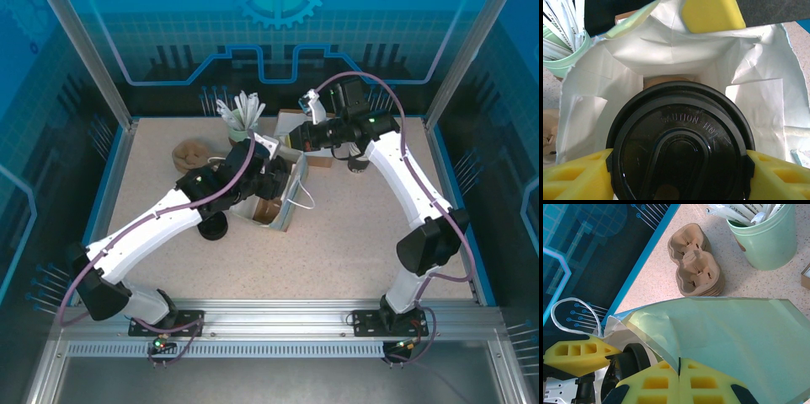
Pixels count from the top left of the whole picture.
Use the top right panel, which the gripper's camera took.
Along the hand's own axes, what displacement gets it to the takeout coffee lid at column 680, row 143? Use cm.
Right by 0.1cm, then up by 1.4cm, then back by 0.3cm.
